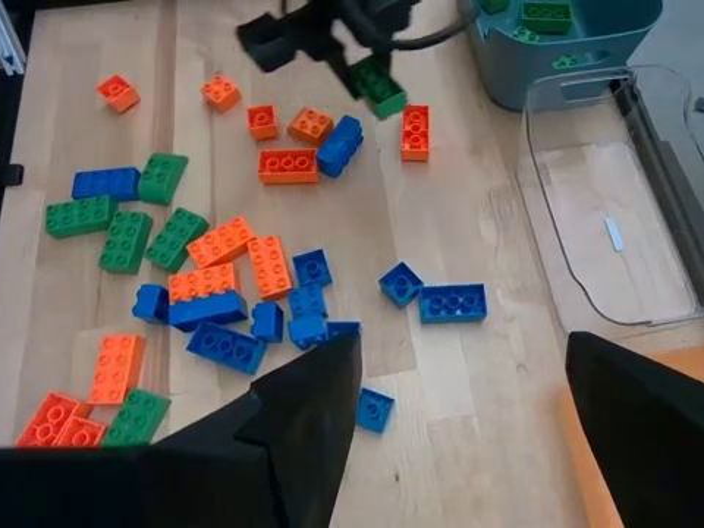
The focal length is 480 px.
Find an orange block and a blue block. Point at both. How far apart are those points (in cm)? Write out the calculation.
Orange block: pixel (123, 345), depth ≈ 44.1 cm
Blue block: pixel (228, 346), depth ≈ 44.7 cm
Offset across the image ≈ 9.6 cm
Depth offset = 44.7 − 44.1 = 0.6 cm
Straight-line distance = √(offset across the image² + depth offset²) = √(9.6² + 0.6²) = 9.6 cm
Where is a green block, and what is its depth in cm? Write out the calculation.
Pixel: (134, 426)
Opposite edges: (118, 413), (153, 432)
Apparent span = √((153 − 118)² + (432 − 413)²) = 40 px
Physical span ≈ 3.5 cm
Depth = focal length × physical span / apparent span = 480 × 3.5 / 40 = 42.0 cm
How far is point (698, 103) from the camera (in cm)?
167.2
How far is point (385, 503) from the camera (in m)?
0.414
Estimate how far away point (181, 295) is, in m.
0.459
